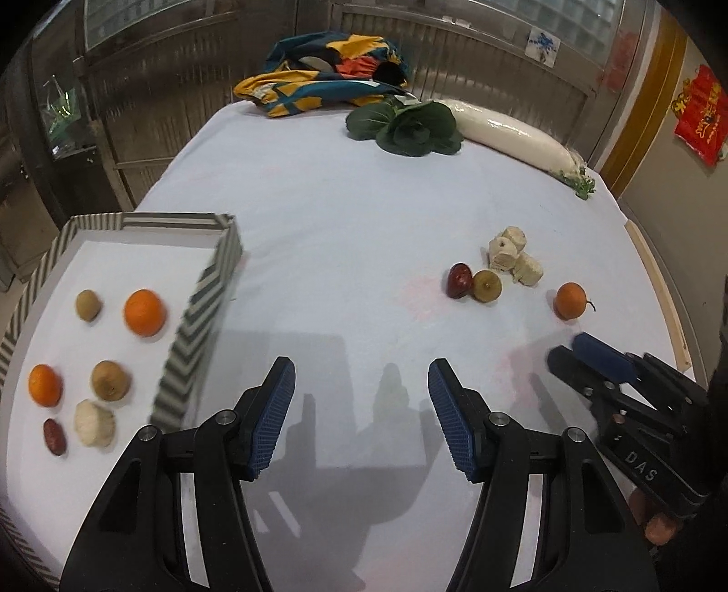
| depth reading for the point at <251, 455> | 65 mm. |
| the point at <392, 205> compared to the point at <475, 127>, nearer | The point at <392, 205>. |
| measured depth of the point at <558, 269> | 245 mm. |
